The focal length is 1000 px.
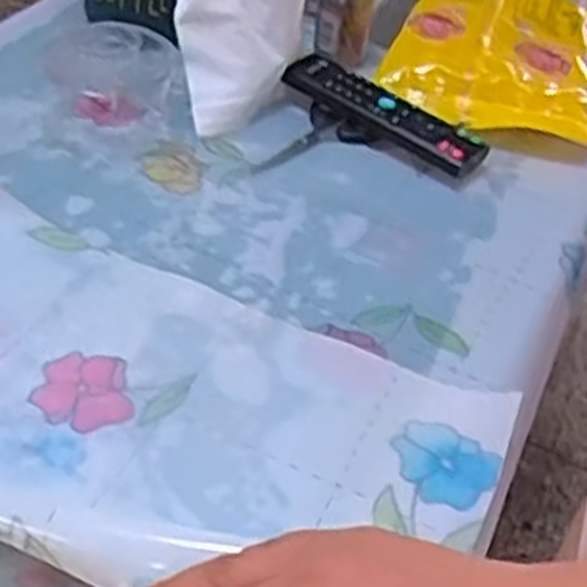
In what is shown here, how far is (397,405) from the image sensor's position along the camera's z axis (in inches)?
21.73

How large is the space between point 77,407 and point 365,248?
218mm

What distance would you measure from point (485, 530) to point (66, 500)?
204 mm

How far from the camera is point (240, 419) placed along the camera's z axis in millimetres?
532

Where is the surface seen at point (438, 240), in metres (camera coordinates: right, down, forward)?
(0.095, -0.035, 0.659)

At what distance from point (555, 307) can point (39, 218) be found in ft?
1.093

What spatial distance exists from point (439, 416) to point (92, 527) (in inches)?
7.84

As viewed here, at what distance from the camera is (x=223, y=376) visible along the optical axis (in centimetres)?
55.1

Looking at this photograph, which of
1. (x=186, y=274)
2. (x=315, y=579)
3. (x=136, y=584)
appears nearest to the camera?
(x=315, y=579)

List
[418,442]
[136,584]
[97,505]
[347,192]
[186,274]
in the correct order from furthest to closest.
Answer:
1. [347,192]
2. [186,274]
3. [418,442]
4. [97,505]
5. [136,584]

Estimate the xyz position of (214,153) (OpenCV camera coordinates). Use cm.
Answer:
(-5.7, -10.0, 71.0)

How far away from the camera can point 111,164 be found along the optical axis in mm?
682

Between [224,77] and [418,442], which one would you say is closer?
[418,442]

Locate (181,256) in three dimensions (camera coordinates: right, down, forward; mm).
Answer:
(-70, -24, 623)

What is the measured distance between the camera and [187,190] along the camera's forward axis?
0.674 metres

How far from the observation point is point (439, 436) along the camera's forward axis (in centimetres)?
53.6

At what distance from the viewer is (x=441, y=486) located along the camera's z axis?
513mm

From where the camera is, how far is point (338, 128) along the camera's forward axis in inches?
28.94

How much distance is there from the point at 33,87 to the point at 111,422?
310mm

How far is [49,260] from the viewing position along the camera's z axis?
0.611m

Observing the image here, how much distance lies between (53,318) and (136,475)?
0.126m

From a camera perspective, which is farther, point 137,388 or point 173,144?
point 173,144

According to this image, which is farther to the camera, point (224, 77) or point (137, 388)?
point (224, 77)
